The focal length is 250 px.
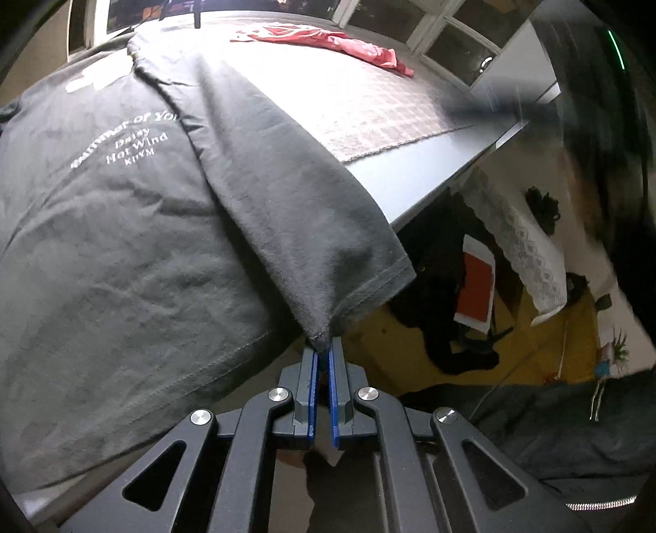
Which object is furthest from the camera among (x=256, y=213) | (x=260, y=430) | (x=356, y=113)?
(x=356, y=113)

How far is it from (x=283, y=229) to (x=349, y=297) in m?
0.052

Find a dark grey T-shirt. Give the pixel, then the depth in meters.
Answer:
[123, 246], 0.110 meters

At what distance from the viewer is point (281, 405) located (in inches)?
2.85

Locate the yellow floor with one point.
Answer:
(545, 361)

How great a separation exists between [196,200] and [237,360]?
97 mm

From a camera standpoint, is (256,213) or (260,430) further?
(256,213)

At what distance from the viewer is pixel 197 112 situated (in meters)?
0.168

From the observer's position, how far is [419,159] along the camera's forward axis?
0.864 feet

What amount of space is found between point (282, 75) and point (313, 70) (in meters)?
0.074

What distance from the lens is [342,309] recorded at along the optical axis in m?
0.128

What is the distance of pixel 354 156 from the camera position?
218 mm

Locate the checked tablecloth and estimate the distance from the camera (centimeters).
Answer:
[349,107], 26.5 centimeters

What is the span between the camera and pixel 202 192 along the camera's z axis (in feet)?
0.461

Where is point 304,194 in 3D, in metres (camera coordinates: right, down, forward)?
(-0.013, -0.052, 0.152)

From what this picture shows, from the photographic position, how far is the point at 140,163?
5.19 inches

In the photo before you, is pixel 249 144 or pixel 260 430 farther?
pixel 249 144

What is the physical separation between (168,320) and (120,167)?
0.122 meters

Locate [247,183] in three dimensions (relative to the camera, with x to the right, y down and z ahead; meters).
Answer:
(-0.048, -0.058, 0.145)

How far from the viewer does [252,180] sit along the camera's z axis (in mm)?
147

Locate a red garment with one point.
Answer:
(340, 41)
